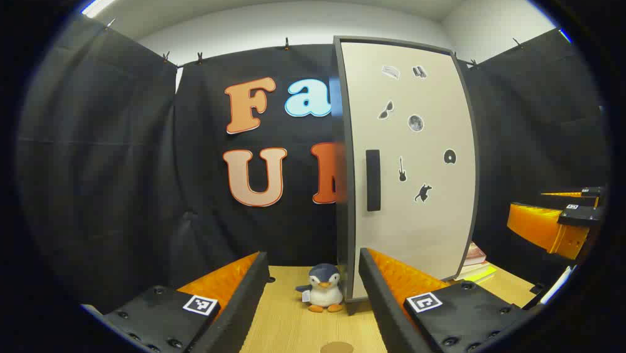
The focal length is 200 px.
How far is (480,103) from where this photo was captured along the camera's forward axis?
0.909 metres

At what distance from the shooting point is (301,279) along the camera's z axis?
0.853 m

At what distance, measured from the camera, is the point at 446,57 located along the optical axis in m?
0.396

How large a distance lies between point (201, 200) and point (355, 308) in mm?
961

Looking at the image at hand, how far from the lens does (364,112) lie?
440mm

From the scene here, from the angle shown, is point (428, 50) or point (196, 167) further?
point (196, 167)

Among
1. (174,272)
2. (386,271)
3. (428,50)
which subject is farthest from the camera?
(174,272)

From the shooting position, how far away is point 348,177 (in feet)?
1.499

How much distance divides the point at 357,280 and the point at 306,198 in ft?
1.952

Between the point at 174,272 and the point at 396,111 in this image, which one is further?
the point at 174,272

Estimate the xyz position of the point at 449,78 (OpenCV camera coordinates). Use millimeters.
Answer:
(389, -306, 405)

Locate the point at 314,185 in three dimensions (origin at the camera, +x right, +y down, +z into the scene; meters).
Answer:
(0.006, 0.053, 1.009)

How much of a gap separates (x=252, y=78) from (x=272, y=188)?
0.715 m

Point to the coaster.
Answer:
(336, 350)

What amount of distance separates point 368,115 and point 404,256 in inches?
16.69

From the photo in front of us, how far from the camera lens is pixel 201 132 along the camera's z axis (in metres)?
0.990

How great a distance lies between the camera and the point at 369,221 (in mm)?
458

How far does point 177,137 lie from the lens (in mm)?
936
